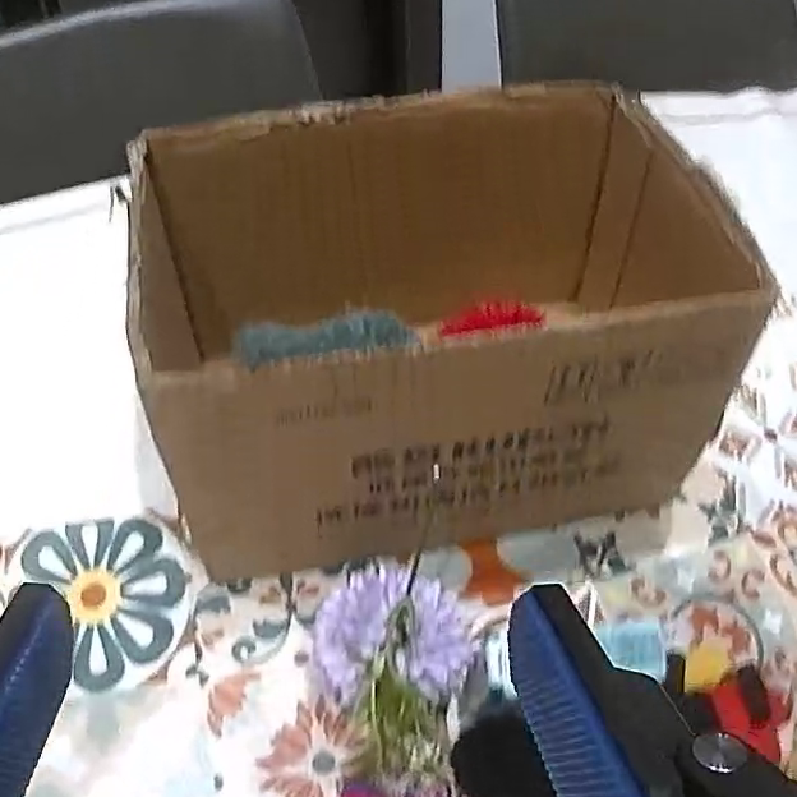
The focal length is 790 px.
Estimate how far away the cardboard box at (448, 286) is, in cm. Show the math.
Physical size ~ 19.9 cm
Endpoints: (424, 97), (480, 537)
Size in pixels = sqrt((480 - 424)**2 + (537 - 97)**2) = 444 px
Distance from the camera = focal length * physical size / size in pixels = 790 * 19.9 / 444 = 35.4 cm
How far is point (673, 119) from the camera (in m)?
0.571
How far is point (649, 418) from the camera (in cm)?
28.6
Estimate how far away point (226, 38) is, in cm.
55.2
